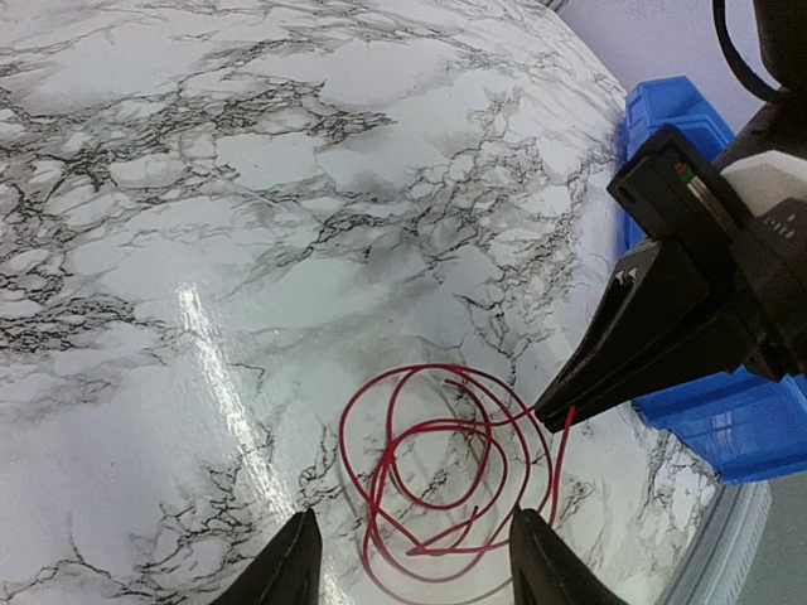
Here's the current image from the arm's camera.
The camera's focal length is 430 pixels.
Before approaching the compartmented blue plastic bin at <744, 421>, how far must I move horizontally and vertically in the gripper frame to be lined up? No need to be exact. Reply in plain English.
In the tool frame, pointing the fingers straight at the compartmented blue plastic bin at <744, 421> calls for a shift of 24 centimetres right and 8 centimetres down.

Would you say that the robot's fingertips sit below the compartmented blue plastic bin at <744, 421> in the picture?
Yes.

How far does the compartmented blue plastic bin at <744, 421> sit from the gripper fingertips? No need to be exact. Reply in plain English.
Measured from the fingertips, the compartmented blue plastic bin at <744, 421> is 27 centimetres away.

